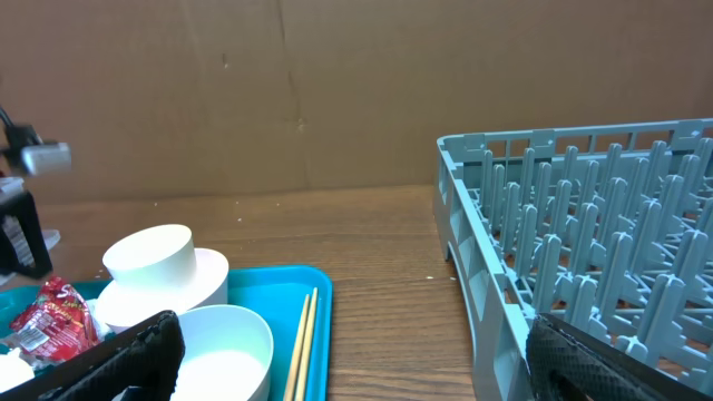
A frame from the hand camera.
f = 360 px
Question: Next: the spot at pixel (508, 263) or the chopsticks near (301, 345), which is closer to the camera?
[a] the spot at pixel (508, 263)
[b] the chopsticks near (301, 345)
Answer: b

